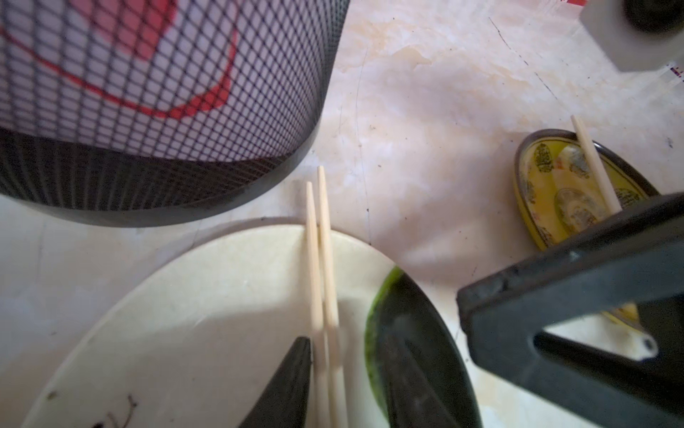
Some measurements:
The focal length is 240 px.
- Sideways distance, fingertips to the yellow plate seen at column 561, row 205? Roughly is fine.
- 17 cm right.
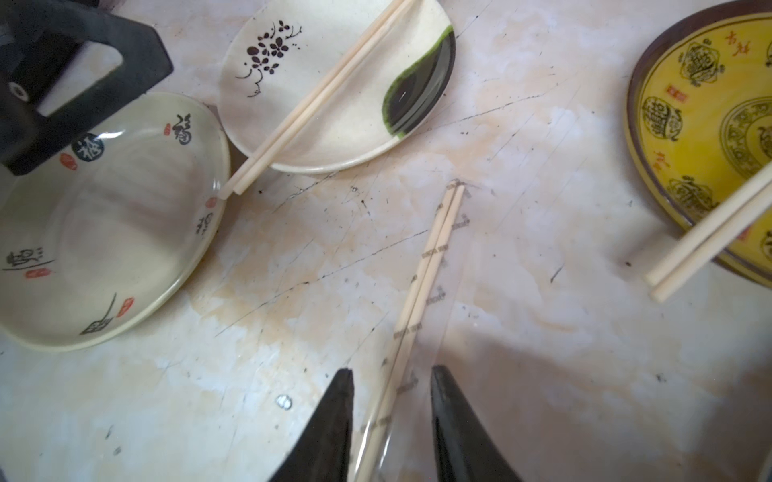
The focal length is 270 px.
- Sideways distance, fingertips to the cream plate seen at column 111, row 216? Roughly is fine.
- 18 cm left.
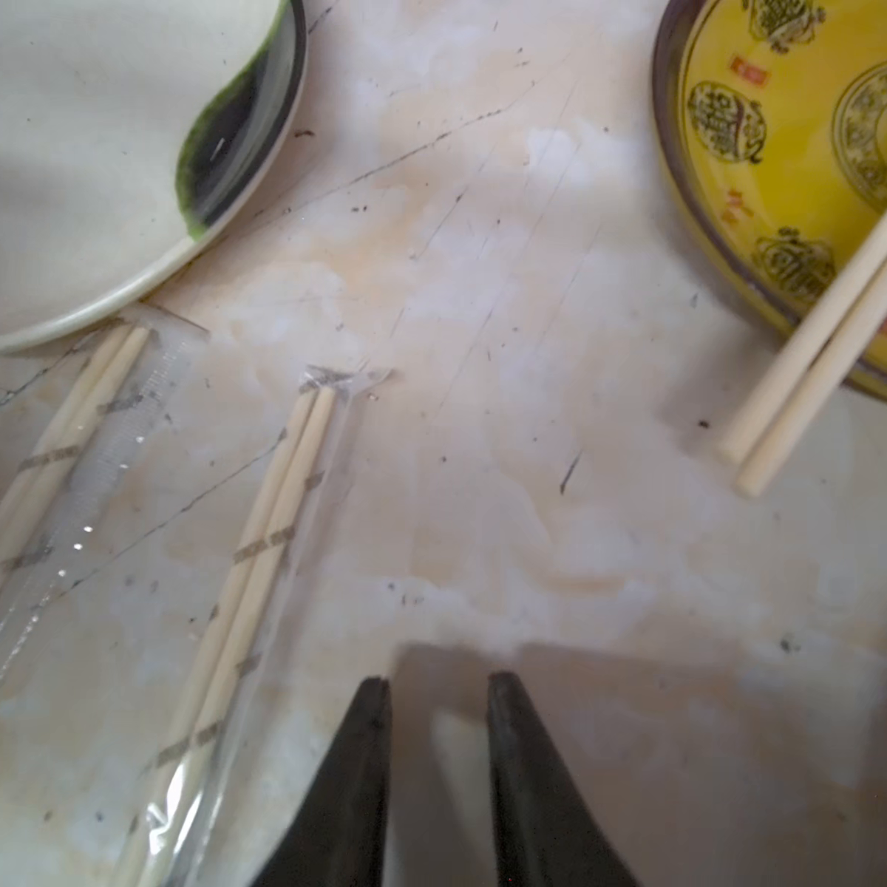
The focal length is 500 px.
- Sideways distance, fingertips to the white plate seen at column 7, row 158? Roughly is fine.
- 13 cm left.
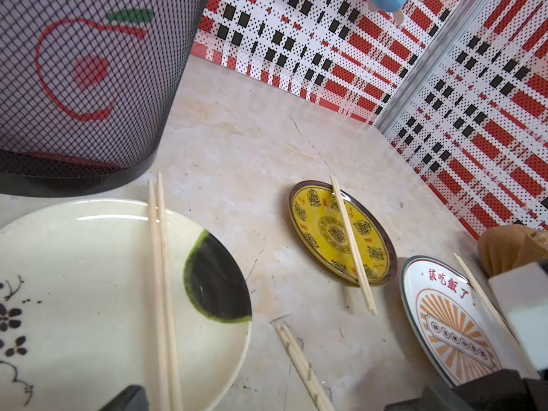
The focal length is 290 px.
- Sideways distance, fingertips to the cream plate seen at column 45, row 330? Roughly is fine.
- 12 cm left.
